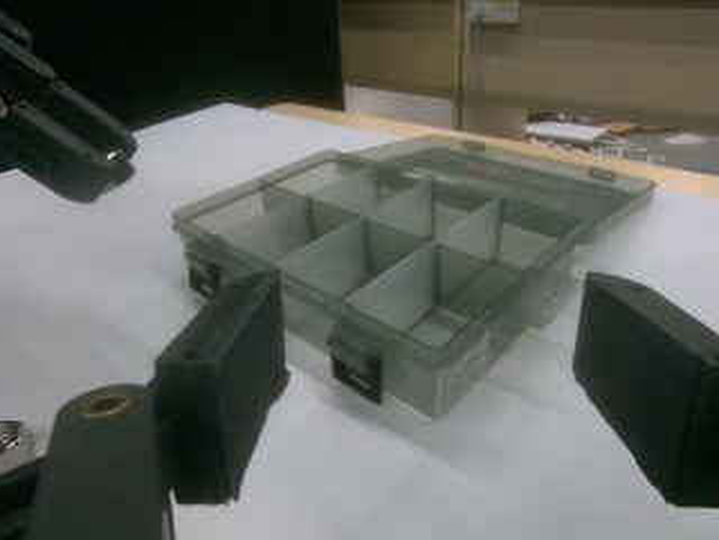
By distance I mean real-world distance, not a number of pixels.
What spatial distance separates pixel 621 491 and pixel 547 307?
0.07 m

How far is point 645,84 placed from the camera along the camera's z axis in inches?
56.34

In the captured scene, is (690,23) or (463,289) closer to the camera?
(463,289)

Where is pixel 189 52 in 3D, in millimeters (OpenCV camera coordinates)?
(-382, -490, 1120)

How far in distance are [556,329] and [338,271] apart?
117 millimetres

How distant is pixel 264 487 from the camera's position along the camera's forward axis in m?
0.18

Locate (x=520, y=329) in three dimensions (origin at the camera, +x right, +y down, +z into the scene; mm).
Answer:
(78, 29, 233)

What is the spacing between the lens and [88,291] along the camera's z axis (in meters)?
0.31

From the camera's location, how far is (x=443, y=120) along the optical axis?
1911 millimetres

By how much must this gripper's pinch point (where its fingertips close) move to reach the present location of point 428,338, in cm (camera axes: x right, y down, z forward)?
(2.0, 2.6, 13.3)

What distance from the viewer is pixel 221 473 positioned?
0.07m

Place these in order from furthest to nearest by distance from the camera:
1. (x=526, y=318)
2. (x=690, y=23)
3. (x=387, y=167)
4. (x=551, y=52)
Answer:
(x=551, y=52) → (x=690, y=23) → (x=387, y=167) → (x=526, y=318)

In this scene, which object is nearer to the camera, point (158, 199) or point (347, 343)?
point (347, 343)

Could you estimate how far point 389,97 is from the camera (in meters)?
2.03

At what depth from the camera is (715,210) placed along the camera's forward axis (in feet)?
1.07

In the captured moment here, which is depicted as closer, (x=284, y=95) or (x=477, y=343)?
(x=477, y=343)

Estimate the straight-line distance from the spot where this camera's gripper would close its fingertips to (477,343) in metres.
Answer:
0.08

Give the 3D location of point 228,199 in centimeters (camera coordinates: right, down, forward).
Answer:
(-8.2, -4.4, 30.9)

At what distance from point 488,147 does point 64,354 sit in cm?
36.1

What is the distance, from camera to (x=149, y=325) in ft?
0.91

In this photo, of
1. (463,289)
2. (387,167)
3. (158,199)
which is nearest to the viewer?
(463,289)

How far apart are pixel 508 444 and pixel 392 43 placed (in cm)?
189.8

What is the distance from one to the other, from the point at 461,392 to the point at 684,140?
8.214 ft

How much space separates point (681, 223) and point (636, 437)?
301mm

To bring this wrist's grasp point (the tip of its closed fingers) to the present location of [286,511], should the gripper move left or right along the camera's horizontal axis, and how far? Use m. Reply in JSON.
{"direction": "left", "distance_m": 0.041}

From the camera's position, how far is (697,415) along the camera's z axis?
6.4cm

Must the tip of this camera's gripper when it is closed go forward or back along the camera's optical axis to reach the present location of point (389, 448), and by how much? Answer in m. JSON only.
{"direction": "forward", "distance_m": 0.080}
